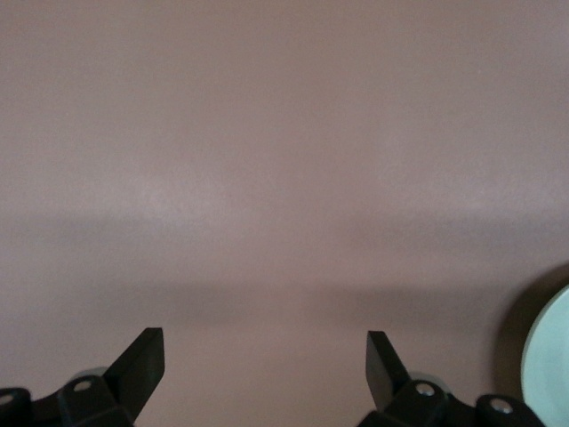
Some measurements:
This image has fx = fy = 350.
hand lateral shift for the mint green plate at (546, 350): right 23.2 centimetres
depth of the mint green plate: 29.2 centimetres
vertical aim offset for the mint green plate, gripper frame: down 6.3 centimetres
